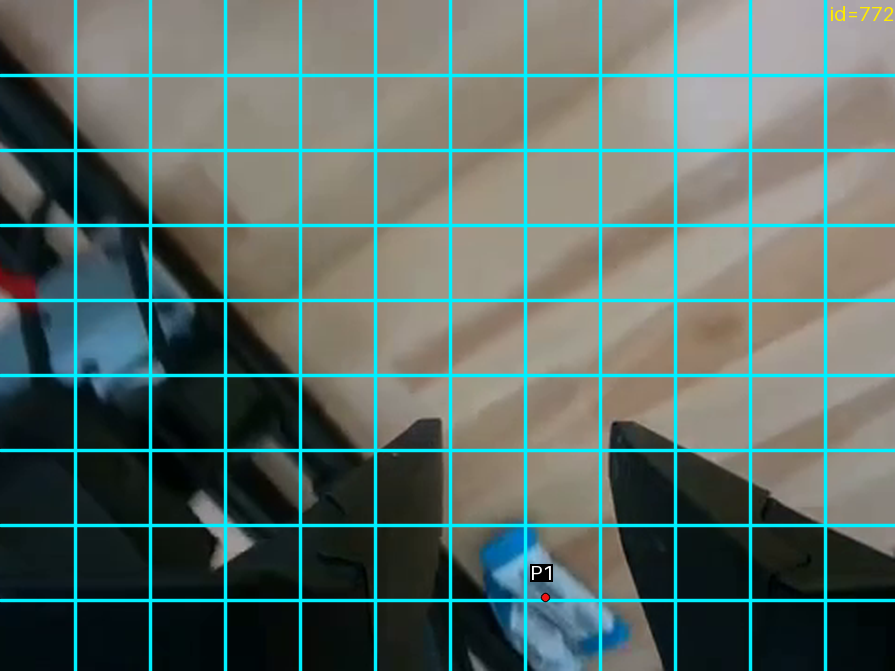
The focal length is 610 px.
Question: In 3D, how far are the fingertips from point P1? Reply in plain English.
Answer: From the end effector fingertips to point P1 it is 24.2 cm.

